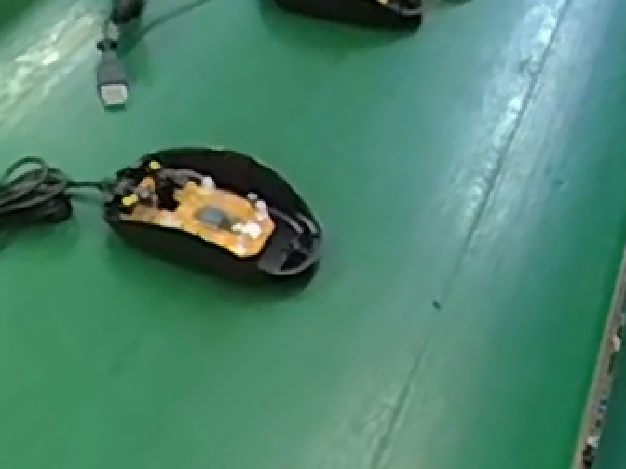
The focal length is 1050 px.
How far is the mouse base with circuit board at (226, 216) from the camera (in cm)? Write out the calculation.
Edge pixels: (109, 184), (322, 248)
Physical size ≈ 10.5 cm
Size in the image = √((322 - 109)² + (248 - 184)²) = 222 px
Depth = focal length · physical size / size in the image = 1050 · 10.5 / 222 = 49.7 cm
